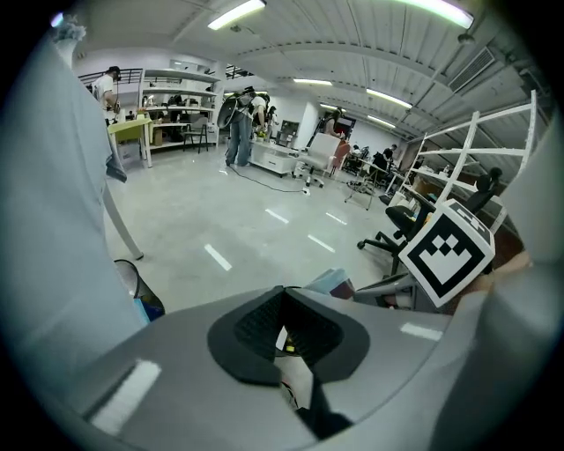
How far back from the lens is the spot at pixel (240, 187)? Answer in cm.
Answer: Maybe 153.2 cm.
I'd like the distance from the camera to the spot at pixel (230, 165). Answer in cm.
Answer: I'd say 215.0 cm.
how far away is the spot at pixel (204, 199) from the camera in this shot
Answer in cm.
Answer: 116.9 cm.
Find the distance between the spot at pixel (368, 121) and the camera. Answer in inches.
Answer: 160.4 in from the camera.
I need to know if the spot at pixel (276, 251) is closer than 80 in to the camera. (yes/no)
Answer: yes
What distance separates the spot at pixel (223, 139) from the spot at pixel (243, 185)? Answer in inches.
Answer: About 141.7 in, straight-line.
